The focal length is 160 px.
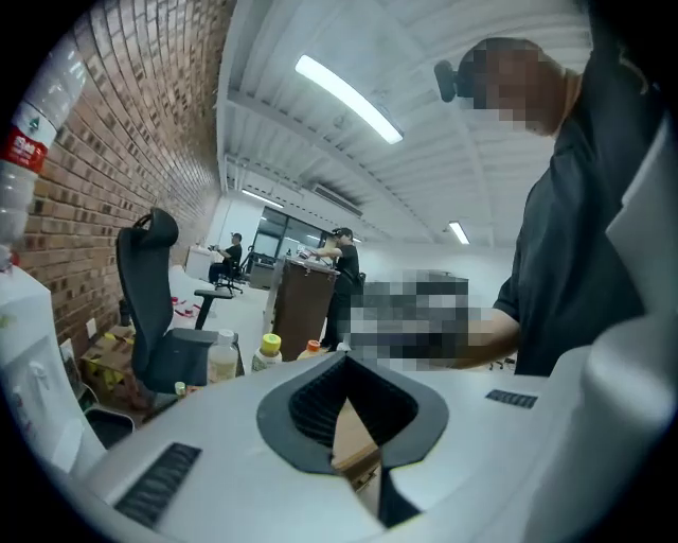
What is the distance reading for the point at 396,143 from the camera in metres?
1.821

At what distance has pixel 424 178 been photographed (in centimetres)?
237.1

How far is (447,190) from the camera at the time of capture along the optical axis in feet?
7.985

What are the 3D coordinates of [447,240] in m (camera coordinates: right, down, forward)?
(3.316, -0.882, 4.405)

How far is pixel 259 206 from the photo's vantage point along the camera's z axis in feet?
14.019

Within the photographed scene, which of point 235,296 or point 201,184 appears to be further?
point 235,296

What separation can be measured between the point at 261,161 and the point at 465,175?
3869mm

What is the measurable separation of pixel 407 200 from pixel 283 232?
356.1 centimetres

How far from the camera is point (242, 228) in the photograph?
4.123 metres

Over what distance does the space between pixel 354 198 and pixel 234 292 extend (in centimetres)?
362.0

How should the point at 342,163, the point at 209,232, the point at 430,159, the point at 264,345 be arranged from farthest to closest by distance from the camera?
the point at 209,232
the point at 342,163
the point at 430,159
the point at 264,345

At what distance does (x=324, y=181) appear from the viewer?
3.346m

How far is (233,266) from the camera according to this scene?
3032 mm

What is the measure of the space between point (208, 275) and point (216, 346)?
3502mm

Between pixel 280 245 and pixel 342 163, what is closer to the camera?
pixel 342 163

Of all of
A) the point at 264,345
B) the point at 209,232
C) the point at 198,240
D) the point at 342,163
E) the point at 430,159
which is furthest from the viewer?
the point at 209,232

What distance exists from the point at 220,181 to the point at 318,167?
99.44 inches

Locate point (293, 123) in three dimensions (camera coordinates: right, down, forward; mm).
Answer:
(-667, -2050, 1743)

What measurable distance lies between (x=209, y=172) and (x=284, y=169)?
1.539 m

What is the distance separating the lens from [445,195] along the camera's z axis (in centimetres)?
261.7

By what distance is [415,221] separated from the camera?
384.0 cm

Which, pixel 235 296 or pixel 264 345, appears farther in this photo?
pixel 235 296

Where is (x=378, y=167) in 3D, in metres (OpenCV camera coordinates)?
(0.644, -1.747, 2.438)
